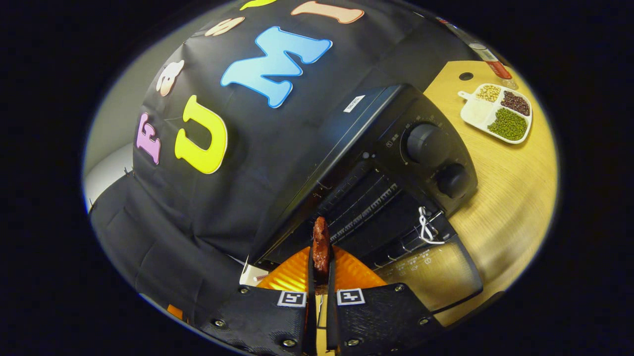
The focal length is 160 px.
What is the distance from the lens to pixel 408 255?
0.509ft

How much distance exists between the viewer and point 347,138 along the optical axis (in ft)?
0.36

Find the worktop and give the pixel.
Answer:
[514,188]

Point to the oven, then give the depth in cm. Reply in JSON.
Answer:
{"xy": [376, 163], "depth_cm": 11.3}

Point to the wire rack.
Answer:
(366,210)

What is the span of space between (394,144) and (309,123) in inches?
15.76

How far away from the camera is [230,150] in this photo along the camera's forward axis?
1.705ft

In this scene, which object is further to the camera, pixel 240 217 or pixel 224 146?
pixel 240 217

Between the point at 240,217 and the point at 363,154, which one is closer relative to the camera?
the point at 363,154

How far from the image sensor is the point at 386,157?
10.9 cm

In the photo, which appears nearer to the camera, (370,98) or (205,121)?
(370,98)

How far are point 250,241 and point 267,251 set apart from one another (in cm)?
69.1

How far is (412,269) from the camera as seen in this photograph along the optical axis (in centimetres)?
13.8

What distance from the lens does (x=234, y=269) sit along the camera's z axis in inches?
30.02

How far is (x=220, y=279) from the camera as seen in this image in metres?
0.74

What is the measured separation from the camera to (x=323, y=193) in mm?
127

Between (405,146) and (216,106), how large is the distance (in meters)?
0.61

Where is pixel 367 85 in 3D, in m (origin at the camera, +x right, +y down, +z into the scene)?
(0.142, -0.317, 0.367)

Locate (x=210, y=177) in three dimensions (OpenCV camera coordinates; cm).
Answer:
(-47.0, -1.9, 58.2)

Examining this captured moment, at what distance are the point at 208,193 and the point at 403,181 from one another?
773mm
